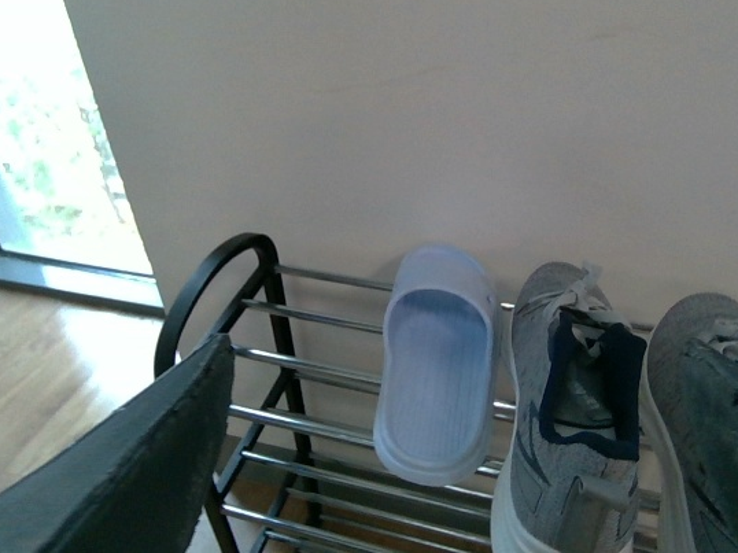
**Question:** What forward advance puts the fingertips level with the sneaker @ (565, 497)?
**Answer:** 90 millimeters from the fingertips.

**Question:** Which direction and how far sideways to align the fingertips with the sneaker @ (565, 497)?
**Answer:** About 68 millimeters to the right.

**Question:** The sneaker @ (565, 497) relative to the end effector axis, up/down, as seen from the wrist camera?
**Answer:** Offset is 178 millimeters down.

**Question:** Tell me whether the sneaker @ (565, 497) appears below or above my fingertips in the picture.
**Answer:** In the picture, the sneaker @ (565, 497) is below the fingertips.

